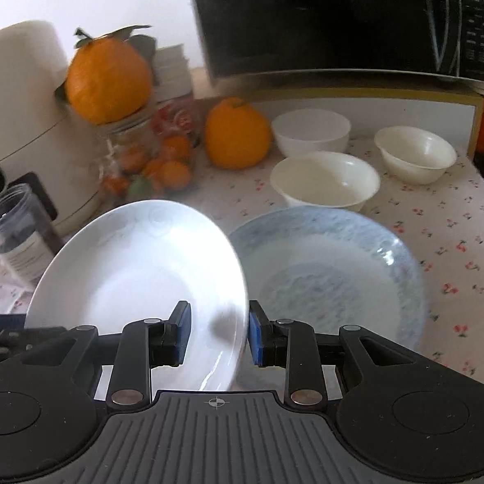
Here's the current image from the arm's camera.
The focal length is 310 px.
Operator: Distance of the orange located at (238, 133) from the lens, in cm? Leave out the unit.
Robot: 38
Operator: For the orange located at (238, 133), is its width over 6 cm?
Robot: yes
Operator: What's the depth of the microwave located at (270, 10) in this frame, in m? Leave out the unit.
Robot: 0.32
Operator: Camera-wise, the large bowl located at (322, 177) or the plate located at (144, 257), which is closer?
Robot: plate
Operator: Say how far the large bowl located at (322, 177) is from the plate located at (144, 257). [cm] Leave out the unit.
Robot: 25
